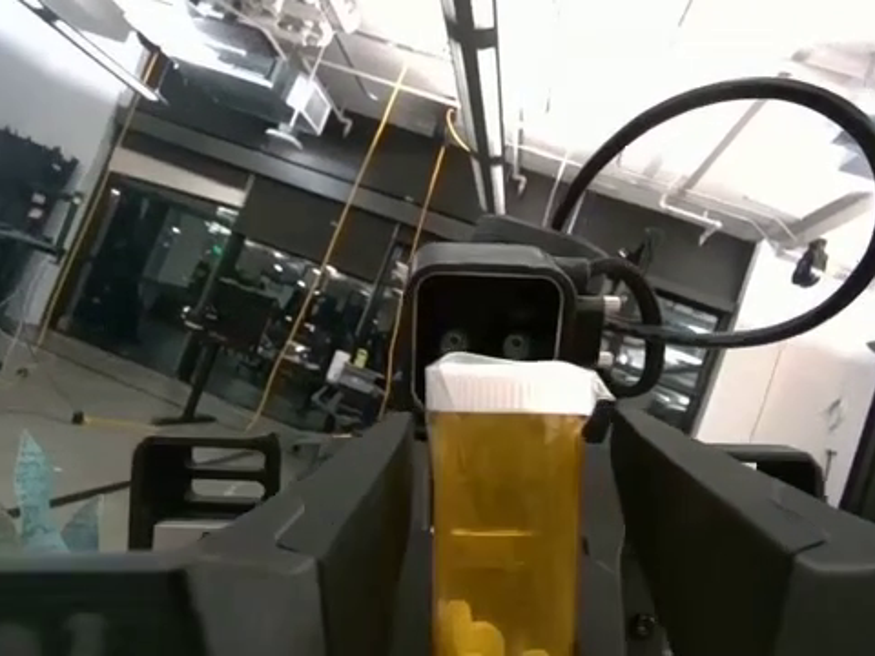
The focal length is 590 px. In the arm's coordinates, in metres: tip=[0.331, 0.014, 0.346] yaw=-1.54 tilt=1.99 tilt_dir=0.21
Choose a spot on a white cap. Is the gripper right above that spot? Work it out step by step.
White cap: at (476, 383)
Where the gripper would land: (441, 619)
Offset right in the picture ≈ -0.009 m (measured parallel to the ground, though from here the point appears right of the landing spot)
Offset up in the picture ≈ -0.015 m (measured parallel to the ground, though from here the point appears above the landing spot)
Picture right, in the arm's axes = (cos(yaw), sin(yaw)) = (cos(-1.54), sin(-1.54)) = (0.031, -1.000)
Picture up, in the arm's axes = (-sin(yaw), cos(yaw)) = (1.000, 0.031)
Move = offset right × picture right + offset up × picture up = -0.009 × (0.031, -1.000) + (-0.015) × (1.000, 0.031) = (-0.015, 0.009) m
Goal = tip + move = (0.331, 0.014) + (-0.015, 0.009) = (0.316, 0.023) m
Distance to move = √((-0.015)² + 0.009²) = 0.017 m
Lined up (within 0.02 m)? 0.017 < 0.02, so yes
